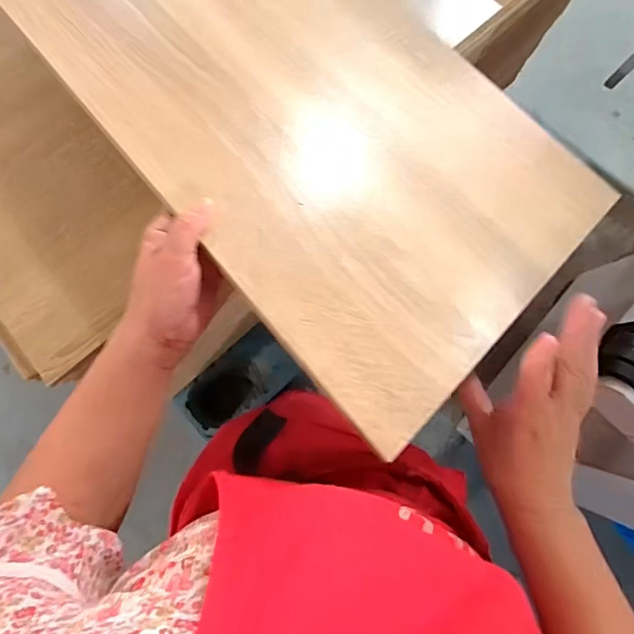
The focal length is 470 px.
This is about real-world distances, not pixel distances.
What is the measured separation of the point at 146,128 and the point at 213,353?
834mm

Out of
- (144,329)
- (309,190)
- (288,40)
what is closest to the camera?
(144,329)

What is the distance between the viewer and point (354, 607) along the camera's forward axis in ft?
0.791

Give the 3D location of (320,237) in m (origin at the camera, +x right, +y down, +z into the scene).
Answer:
(0.002, -0.065, 0.366)

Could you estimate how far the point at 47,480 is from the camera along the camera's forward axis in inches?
12.97

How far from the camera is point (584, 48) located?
149.0 centimetres

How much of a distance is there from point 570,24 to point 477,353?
1681 millimetres

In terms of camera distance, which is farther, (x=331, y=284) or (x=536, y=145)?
(x=536, y=145)

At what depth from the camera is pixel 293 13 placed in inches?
16.83

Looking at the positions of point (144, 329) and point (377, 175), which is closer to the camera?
point (144, 329)

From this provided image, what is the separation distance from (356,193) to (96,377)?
24.5cm

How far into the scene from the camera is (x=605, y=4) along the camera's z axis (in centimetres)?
168.5

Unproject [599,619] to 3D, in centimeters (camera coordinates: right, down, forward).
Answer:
(18.6, 19.5, 37.0)

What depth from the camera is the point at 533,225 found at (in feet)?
1.387

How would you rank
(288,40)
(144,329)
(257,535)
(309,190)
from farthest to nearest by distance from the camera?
(288,40) → (309,190) → (144,329) → (257,535)

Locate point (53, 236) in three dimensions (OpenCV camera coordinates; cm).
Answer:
(-25.8, -8.1, 43.8)

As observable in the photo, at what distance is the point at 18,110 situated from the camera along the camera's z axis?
442 mm

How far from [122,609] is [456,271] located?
0.304m

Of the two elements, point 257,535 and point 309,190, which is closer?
point 257,535

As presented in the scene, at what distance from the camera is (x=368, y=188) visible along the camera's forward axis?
1.273ft

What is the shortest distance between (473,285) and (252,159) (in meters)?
0.207

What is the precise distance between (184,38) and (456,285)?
0.327 meters

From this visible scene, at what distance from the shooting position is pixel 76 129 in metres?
0.451
